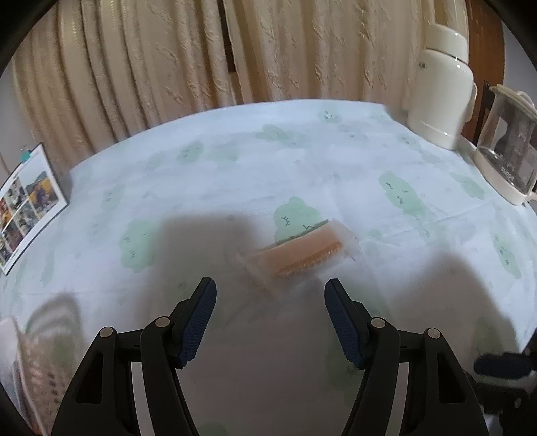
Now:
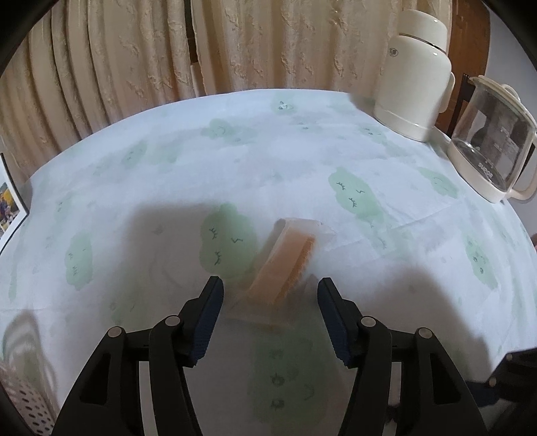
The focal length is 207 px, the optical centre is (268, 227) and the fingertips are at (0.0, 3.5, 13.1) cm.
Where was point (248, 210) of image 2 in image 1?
[315, 203]
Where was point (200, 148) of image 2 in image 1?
[259, 149]
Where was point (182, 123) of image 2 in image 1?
[235, 126]
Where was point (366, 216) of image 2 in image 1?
[412, 211]
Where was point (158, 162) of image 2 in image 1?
[217, 159]
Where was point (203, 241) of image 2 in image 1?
[277, 228]
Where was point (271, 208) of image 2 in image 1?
[334, 202]
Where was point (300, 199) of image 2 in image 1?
[358, 195]
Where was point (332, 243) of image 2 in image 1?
[387, 231]
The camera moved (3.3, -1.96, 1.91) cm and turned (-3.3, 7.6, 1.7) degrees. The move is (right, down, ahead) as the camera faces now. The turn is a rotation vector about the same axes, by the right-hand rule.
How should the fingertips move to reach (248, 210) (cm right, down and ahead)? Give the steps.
Same point in image 1: (315, 203)
Lens distortion: small
Without the rotation = (315, 203) rotated by (3.3, -7.6, -1.7) degrees = (286, 190)
Parallax in x = 286 - 248 = 38 px
Pixels from centre = 286 - 268 = 18 px
Depth = (focal length * move right - pixels from centre * move ahead) / parallax = (207 * 3.3 - 18 * 1.91) / 38 = (683.1 - 34.38) / 38 = 648.72 / 38 = 17.1 cm
Right of the camera = (x - centre x) * depth / focal length = (248 - 268) * 17.1 / 207 = -1.7 cm
Down from the camera = (y - centre y) * depth / focal length = (210 - 227) * 17.1 / 207 = -1.4 cm
Offset = (right, down, depth) - fingertips = (-1.7, -1.4, 17.1) - (0.0, 3.5, 13.1) = (-1.7, -4.9, 4.0) cm
Between the fingers? no
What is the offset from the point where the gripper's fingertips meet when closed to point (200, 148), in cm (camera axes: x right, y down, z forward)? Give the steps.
Same point in image 1: (259, 149)
Lens distortion: too large to triangulate
Estimated depth: about 22.5 cm
Right of the camera: about -8.1 cm
Down from the camera: about -9.4 cm
Offset = (right, down, depth) - fingertips = (-8.1, -9.4, 22.5) - (0.0, 3.5, 13.1) = (-8.1, -12.9, 9.4) cm
Between the fingers? no
